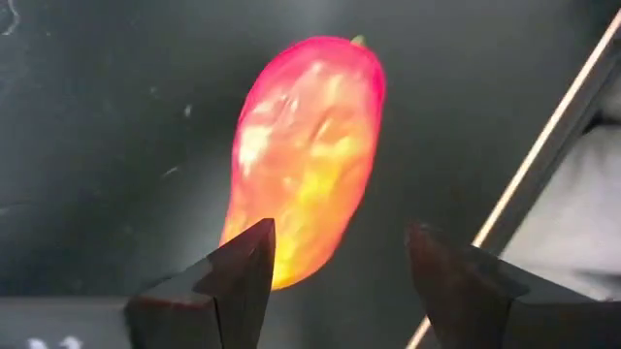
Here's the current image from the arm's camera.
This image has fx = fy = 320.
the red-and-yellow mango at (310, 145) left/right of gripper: Left
